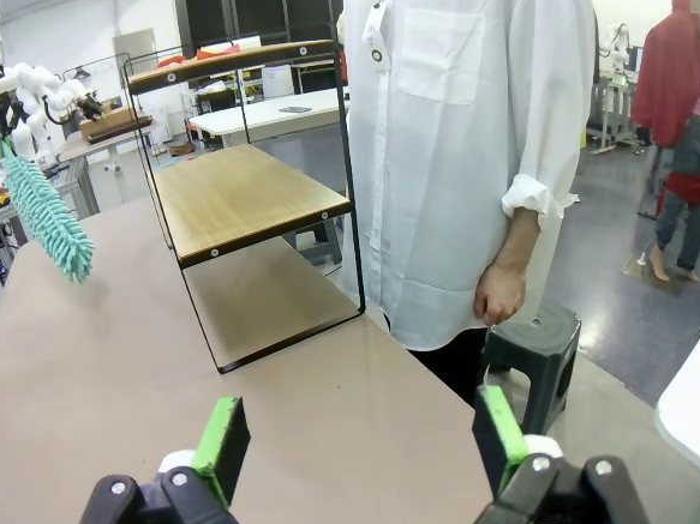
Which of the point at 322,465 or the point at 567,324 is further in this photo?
the point at 567,324

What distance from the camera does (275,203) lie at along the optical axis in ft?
1.67

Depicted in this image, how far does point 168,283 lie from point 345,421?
0.42 m

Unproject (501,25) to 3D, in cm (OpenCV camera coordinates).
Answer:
(19.8, -31.0, 48.2)

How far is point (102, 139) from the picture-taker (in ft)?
6.79

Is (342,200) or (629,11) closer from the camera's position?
(342,200)

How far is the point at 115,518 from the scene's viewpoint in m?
0.07

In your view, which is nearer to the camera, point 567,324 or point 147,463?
point 147,463

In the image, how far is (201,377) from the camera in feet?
1.61

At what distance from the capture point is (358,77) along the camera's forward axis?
2.250 ft

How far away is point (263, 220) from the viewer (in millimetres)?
471

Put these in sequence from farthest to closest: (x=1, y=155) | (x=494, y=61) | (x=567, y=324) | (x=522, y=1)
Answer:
(x=567, y=324), (x=1, y=155), (x=494, y=61), (x=522, y=1)

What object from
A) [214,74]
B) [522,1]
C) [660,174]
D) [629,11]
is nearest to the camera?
[214,74]

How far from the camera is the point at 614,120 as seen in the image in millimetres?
3764

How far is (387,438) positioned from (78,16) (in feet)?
21.71

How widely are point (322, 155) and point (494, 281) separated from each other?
330.9cm

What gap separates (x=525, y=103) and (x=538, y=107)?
0.03 meters

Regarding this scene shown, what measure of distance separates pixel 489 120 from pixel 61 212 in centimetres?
69.1

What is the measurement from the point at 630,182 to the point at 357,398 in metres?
3.49

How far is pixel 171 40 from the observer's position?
17.998 ft

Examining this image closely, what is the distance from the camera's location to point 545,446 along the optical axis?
9.9 centimetres

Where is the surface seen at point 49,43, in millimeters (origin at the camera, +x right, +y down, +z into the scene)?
(-4075, -3053, 4341)

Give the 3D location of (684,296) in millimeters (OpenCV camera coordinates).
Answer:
(1678, 154, 1695)
